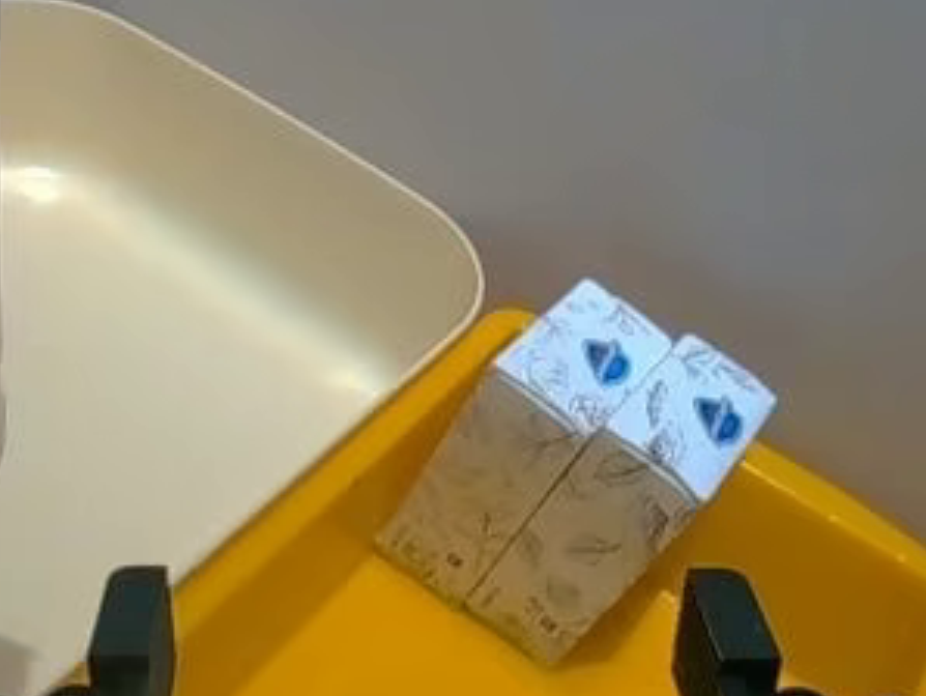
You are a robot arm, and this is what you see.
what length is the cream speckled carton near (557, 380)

About 112 mm

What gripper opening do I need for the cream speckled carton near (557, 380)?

About 33 mm

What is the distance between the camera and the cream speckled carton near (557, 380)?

About 348 mm

